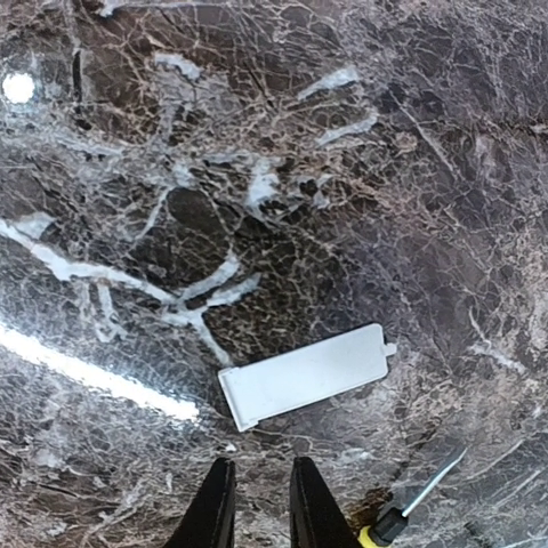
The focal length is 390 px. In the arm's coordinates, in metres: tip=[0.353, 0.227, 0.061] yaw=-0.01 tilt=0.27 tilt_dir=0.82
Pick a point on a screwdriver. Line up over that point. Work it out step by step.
Screwdriver: at (392, 522)
Going straight down, the gripper lands at: (241, 389)
Gap right in the image: about 0.070 m
Gap up in the image: about -0.084 m
Image right, in the arm's axes = (cos(yaw), sin(yaw)) = (cos(-0.01), sin(-0.01)) = (1.000, -0.010)
Image up, in the arm's axes = (-sin(yaw), cos(yaw)) = (0.010, 1.000)
Move = gap right * image right + gap up * image up = 0.070 * (1.000, -0.010) + (-0.084) * (0.010, 1.000) = (0.069, -0.085) m
Target = tip + move = (0.353, 0.227) + (0.069, -0.085) = (0.422, 0.142) m
Length of the move = sqrt(0.069^2 + (-0.085)^2) = 0.109 m
Already lined up (within 0.02 m)? 0.109 >= 0.02, so no
